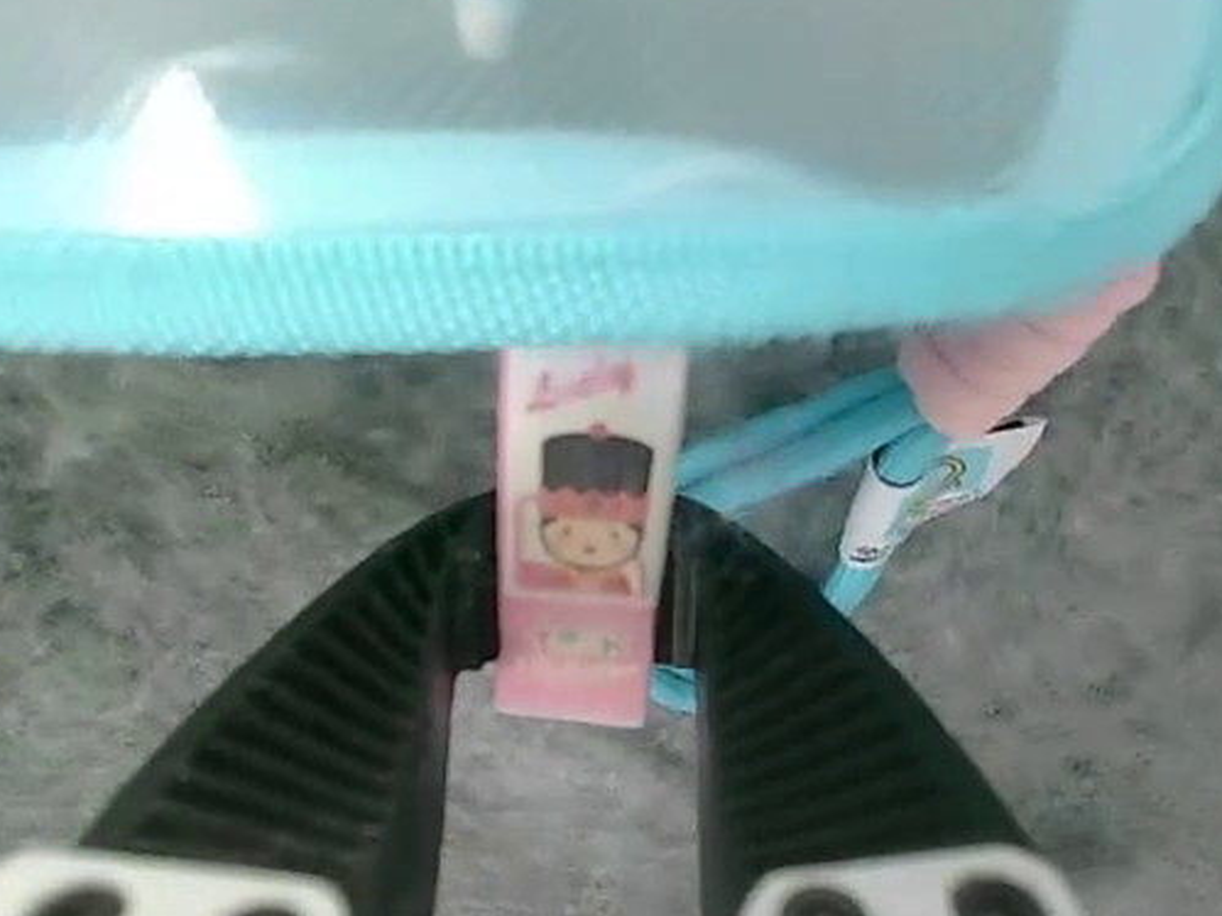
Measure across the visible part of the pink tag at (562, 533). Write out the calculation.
Physical size ~ 1.8 cm
Endpoints: (496, 529), (667, 540)
Size in pixels = sqrt((667 - 496)**2 + (540 - 529)**2) = 171 px
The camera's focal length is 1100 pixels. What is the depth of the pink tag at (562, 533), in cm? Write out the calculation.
Distance = focal length * physical size / size in pixels = 1100 * 1.8 / 171 = 11.6 cm
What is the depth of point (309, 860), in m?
0.078
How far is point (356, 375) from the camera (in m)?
0.175
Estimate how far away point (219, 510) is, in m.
0.189
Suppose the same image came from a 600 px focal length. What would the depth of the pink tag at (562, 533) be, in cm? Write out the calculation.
Distance = focal length * physical size / size in pixels = 600 * 1.8 / 171 = 6.3 cm
